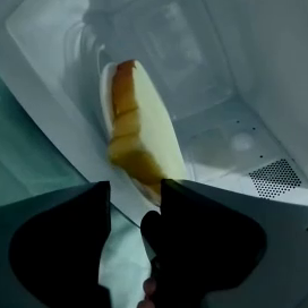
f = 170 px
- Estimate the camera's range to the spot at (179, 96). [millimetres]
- 317 millimetres
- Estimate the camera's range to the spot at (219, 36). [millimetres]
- 242 millimetres
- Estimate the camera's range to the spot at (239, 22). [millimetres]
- 178 millimetres
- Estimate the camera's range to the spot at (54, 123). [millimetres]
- 108 millimetres
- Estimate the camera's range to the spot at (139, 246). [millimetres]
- 236 millimetres
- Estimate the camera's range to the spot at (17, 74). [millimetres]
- 81 millimetres
